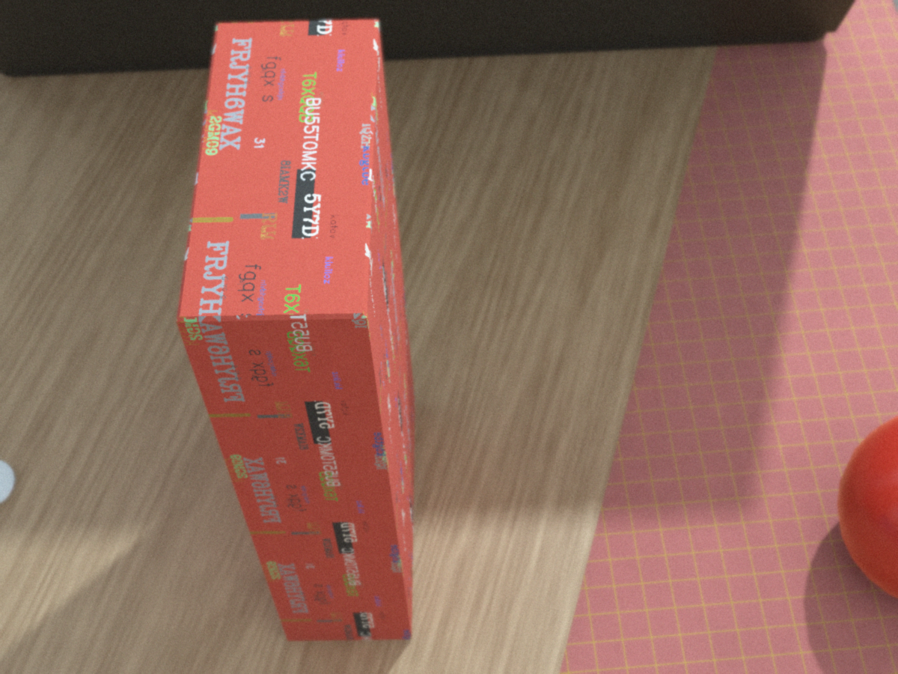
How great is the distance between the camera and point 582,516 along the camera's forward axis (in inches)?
17.09

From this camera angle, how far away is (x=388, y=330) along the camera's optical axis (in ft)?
1.09

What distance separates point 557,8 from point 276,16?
0.353 ft

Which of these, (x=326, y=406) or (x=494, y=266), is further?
(x=494, y=266)

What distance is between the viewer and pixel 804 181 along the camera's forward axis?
51.2 cm

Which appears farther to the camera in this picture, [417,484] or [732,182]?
[732,182]

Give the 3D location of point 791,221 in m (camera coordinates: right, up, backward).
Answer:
(0.129, 0.043, -0.502)

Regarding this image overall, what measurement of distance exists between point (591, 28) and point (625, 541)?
0.699 ft

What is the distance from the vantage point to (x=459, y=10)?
51.0cm

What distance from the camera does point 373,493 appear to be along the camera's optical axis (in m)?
0.33

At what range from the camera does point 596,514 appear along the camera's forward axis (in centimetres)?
43.4

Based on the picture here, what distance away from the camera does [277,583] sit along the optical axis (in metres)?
0.38

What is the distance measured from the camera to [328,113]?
0.30 meters

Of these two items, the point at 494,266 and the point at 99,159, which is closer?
the point at 494,266

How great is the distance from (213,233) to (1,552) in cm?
20.3

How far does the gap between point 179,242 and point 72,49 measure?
3.78 inches

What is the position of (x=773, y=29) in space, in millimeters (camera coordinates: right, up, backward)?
(131, 124, -538)
